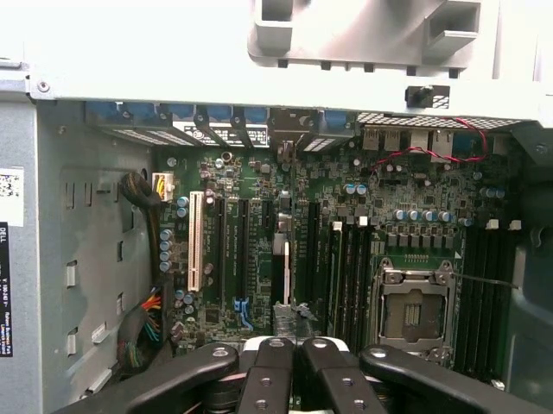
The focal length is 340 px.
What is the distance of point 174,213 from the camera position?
300mm

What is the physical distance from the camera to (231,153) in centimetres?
29.7

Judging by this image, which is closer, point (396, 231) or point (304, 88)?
point (304, 88)

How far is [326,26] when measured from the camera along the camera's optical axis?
30.4cm

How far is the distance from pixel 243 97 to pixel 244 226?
16.8 cm

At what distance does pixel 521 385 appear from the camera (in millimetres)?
296

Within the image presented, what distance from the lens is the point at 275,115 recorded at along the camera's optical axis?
0.185m

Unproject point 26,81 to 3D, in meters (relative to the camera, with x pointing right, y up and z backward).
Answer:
(-0.106, 0.055, -0.143)

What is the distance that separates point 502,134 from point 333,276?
0.180 m

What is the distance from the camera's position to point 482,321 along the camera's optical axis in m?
0.312

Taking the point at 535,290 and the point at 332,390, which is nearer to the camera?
the point at 332,390

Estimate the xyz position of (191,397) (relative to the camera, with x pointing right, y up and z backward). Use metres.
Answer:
(-0.023, -0.051, -0.092)

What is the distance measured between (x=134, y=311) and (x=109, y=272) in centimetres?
4.1

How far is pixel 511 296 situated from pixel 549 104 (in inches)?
8.70

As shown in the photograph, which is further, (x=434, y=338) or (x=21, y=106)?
(x=434, y=338)

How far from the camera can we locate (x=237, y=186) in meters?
0.300

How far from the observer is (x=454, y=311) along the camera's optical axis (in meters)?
0.311

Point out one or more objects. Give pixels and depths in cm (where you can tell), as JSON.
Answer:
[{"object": "green motherboard", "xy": [260, 185], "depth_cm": 30.0}, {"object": "gpu", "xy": [285, 263]}]
